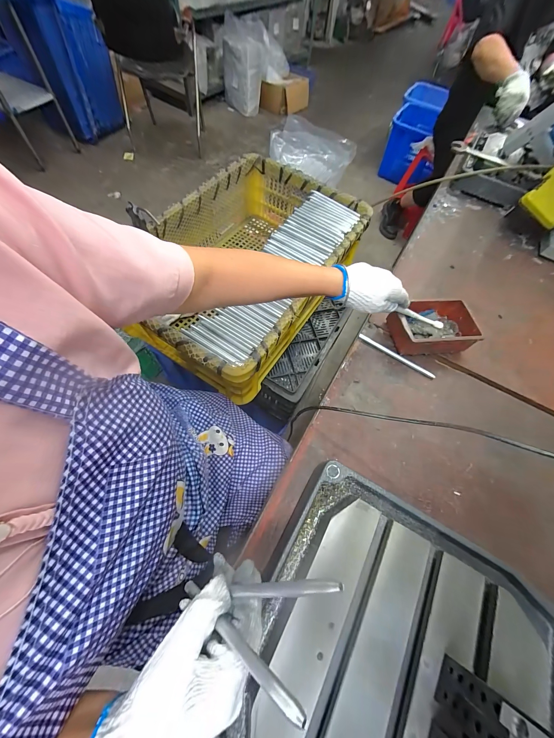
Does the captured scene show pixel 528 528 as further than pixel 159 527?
Yes

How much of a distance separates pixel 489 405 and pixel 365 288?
31.2 cm

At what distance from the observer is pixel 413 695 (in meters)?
0.234

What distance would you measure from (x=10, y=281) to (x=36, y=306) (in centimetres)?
1.6

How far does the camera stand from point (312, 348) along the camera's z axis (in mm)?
708

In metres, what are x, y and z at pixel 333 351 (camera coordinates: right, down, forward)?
(0.280, -0.087, 1.301)

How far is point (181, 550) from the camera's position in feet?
1.082

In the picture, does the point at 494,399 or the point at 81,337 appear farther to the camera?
the point at 494,399

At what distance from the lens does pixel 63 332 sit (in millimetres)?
170

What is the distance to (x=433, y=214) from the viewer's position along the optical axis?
2.269ft

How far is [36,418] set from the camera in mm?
171

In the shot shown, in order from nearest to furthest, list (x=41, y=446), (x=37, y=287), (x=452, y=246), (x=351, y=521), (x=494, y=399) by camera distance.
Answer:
(x=37, y=287)
(x=41, y=446)
(x=351, y=521)
(x=494, y=399)
(x=452, y=246)

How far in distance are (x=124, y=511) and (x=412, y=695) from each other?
1.000 feet

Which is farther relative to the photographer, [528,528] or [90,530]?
[528,528]

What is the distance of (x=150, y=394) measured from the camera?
0.863ft

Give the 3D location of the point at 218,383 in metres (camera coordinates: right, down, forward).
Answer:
(-0.131, 0.032, 0.584)

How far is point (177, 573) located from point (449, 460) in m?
0.418

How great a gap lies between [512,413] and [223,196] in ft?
2.785

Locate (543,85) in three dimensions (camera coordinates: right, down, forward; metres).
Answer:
(1.016, -1.085, 0.995)

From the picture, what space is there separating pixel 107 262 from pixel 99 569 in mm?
234

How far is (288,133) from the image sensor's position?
1.334m

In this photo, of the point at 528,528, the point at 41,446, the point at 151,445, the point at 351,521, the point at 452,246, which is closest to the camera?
the point at 41,446

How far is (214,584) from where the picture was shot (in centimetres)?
21.1
